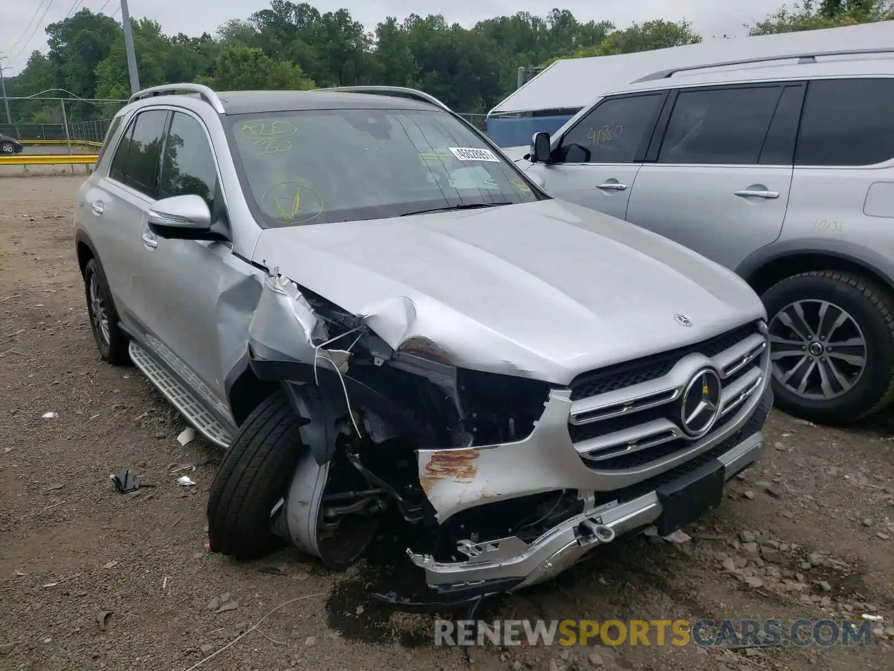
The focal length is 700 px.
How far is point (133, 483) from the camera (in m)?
3.52
